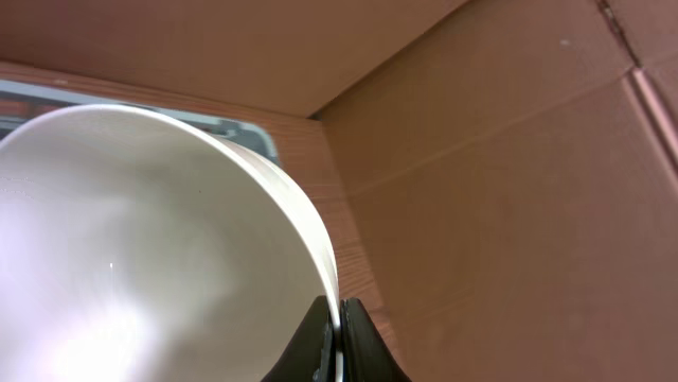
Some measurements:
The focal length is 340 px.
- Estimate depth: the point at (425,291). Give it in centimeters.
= 55.7
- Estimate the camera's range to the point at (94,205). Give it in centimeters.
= 12.8
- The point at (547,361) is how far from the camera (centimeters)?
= 45.7
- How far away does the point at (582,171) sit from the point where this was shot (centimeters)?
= 43.4
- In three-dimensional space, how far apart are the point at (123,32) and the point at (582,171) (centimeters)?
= 54.8
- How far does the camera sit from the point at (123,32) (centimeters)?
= 33.3
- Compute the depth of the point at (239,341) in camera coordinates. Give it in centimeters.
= 14.7
